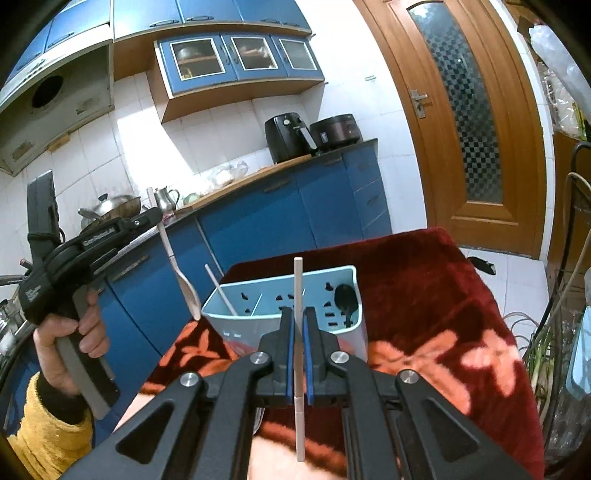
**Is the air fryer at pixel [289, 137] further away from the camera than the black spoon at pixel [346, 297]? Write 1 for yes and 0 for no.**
1

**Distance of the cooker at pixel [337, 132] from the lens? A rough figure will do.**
48 in

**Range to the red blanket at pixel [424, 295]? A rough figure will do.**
12 in

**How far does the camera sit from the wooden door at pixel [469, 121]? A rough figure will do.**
32 in

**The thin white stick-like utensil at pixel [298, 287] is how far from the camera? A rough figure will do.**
5 in

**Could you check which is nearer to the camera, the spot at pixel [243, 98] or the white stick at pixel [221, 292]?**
the white stick at pixel [221, 292]

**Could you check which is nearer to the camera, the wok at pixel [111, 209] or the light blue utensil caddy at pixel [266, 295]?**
the light blue utensil caddy

